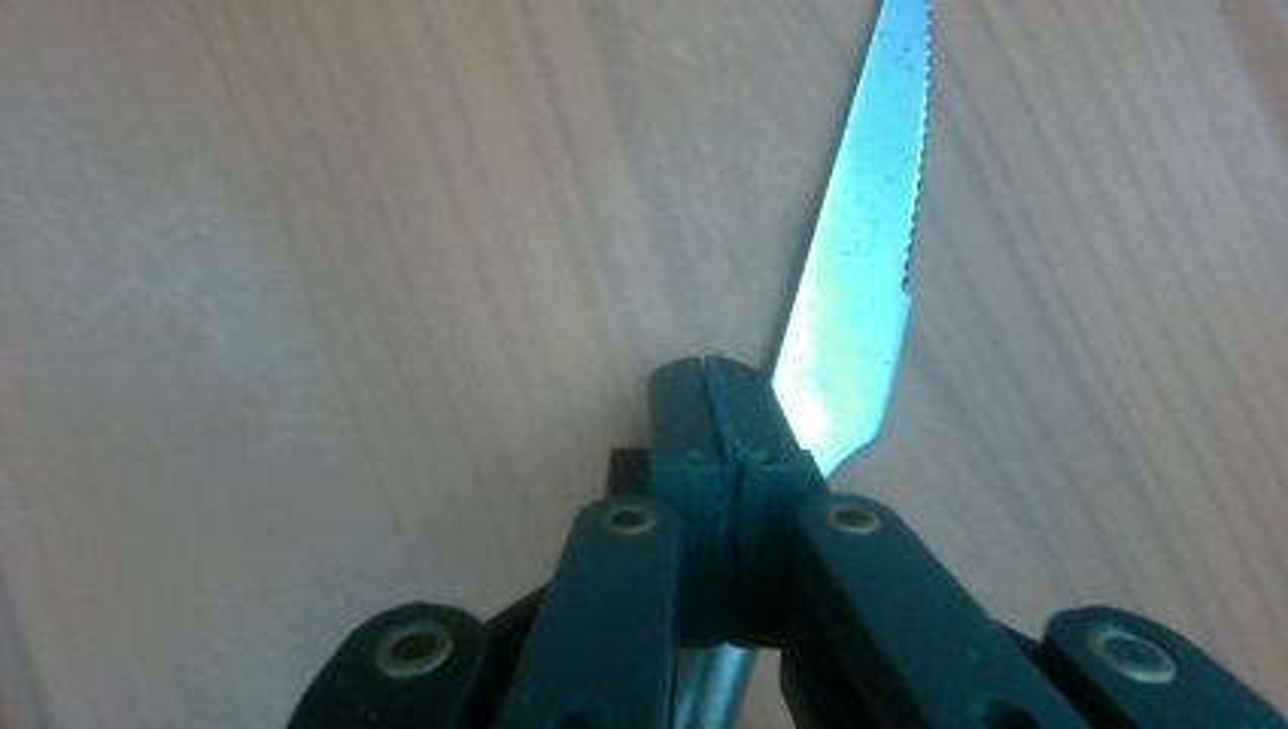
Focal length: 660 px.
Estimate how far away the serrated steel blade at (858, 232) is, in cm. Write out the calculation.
True span ≈ 1.7 cm
Opposite edges: (818, 222), (909, 245)
Apparent span = sqrt((909 - 818)^2 + (245 - 222)^2) = 94 px
Depth = focal length * true span / apparent span = 660 * 1.7 / 94 = 11.9 cm
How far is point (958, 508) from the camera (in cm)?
11.6
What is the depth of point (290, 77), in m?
0.11
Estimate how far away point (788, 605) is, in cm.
7.3
